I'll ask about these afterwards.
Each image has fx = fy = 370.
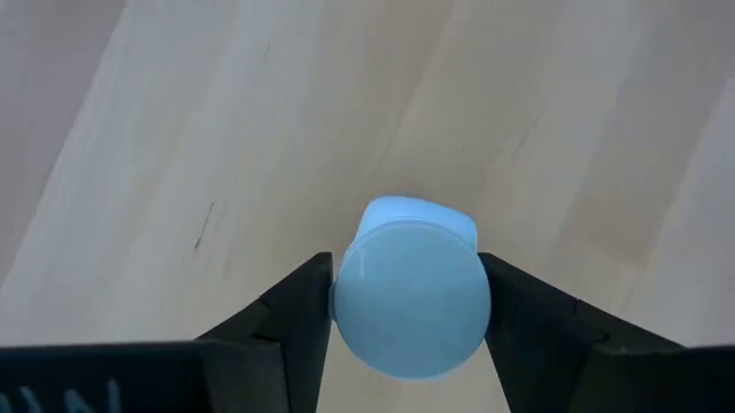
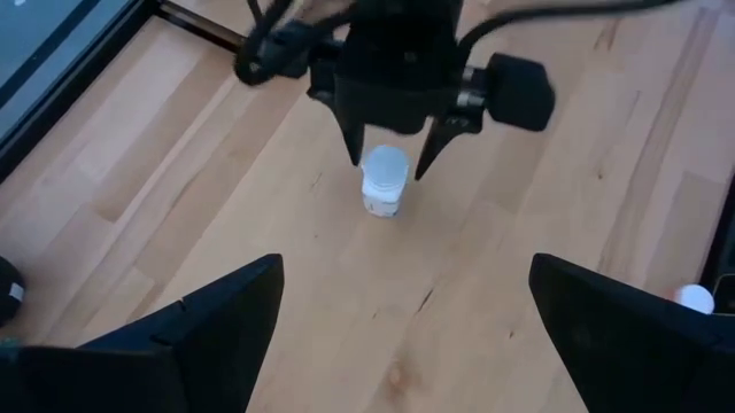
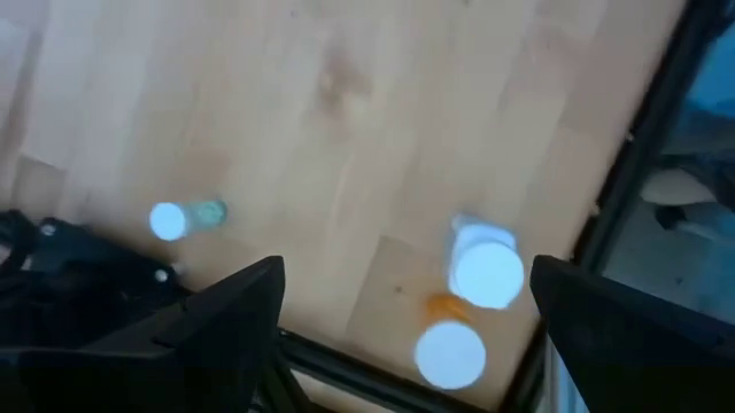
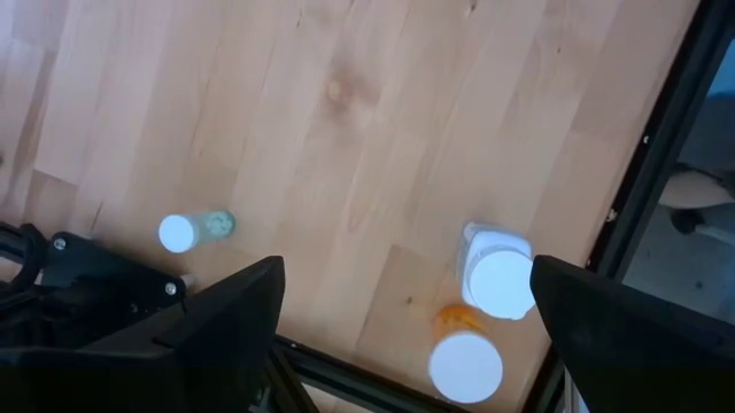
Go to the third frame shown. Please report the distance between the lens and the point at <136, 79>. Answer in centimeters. 31.4 cm
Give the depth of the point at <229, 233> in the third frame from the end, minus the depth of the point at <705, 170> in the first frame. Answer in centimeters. 21.4 cm
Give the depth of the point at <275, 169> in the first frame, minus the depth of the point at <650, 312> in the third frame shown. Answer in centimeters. 10.8 cm
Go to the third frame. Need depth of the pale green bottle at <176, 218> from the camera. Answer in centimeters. 25.6 cm
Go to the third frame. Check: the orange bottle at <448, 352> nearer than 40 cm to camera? yep
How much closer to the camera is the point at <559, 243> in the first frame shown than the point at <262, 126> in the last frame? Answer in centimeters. 12.1 cm
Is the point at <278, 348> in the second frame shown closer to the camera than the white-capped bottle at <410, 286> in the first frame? nope
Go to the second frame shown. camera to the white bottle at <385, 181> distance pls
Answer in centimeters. 32.4 cm
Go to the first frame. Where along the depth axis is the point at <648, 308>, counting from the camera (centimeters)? 18.7 cm
